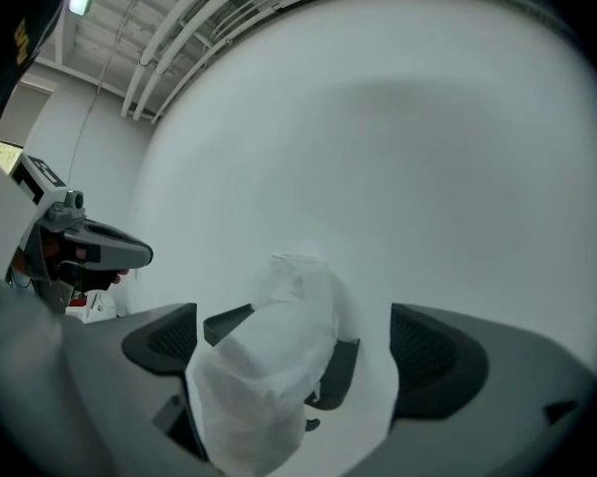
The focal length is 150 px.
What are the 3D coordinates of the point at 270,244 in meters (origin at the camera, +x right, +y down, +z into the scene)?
(-0.041, 0.008, 0.223)

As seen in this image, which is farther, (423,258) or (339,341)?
(339,341)

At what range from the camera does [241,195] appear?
0.263 m

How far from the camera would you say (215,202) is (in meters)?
0.296

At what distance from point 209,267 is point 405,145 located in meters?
0.385

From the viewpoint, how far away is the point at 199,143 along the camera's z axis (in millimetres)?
387

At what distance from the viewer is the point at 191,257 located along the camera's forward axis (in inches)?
12.64

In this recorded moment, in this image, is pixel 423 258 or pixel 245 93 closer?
pixel 423 258

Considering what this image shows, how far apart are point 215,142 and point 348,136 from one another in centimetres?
35.1

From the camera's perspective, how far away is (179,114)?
2.163 ft

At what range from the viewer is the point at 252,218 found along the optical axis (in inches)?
9.60

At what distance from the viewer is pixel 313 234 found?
0.195 meters

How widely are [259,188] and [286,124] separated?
13.0 cm

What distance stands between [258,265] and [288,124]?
250 mm

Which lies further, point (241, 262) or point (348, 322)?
point (241, 262)

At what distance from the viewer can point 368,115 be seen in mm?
174

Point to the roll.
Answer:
[267, 364]

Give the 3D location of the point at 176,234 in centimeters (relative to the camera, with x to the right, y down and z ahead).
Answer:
(-36.1, -0.7, 37.6)
